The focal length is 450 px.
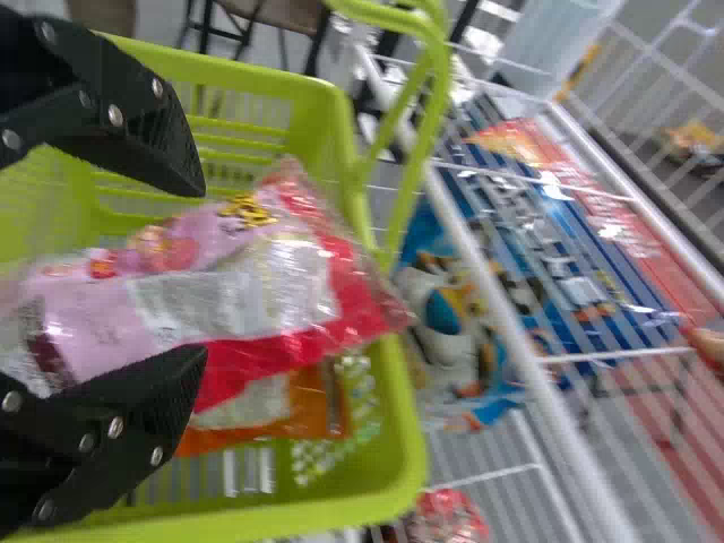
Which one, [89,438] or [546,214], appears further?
[546,214]

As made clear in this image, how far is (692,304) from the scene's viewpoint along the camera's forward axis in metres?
0.371

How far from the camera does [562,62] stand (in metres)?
0.503

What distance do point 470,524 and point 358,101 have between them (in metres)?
2.121

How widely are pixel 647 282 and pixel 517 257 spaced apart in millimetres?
110

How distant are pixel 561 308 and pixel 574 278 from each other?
0.030 meters

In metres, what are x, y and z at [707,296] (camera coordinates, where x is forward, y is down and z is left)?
(0.372, 0.024, -0.287)

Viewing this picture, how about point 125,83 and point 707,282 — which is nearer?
point 125,83

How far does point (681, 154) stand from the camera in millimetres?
1212

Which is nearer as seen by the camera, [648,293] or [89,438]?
[89,438]

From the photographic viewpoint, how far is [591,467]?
19.5 cm

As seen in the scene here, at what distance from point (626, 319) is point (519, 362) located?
0.647 feet

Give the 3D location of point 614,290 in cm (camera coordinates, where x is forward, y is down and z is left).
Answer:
(38.1, 1.8, -21.3)

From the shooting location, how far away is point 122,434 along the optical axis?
4.79 inches

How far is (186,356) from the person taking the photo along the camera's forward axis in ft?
0.520

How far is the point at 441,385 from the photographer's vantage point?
0.447 metres

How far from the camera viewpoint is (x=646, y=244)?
1.319 feet
